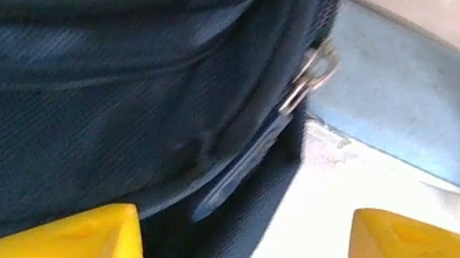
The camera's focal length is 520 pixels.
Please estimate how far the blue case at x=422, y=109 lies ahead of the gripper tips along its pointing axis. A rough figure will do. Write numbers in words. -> Seventeen centimetres.
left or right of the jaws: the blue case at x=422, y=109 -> Right.
